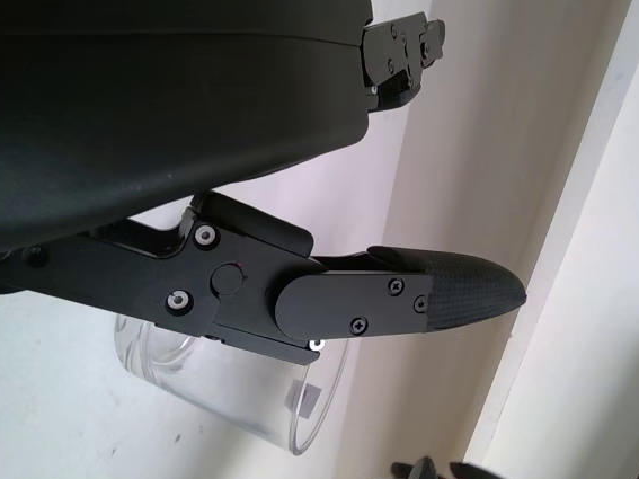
1. I want to know how far the surface at <387, 400> is from the camera. Give it in metres. Format: JSON
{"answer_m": 0.661}
2. How far is the surface at <60, 345> located from the surface at <357, 117> (metres)? Format: JSON
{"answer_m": 0.189}
3. What's the camera depth reading for the surface at <357, 117> (metres)? Format: JSON
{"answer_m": 0.091}
4. Give me the depth of the surface at <49, 460>. Give it in metres. Format: JSON
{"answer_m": 0.221}
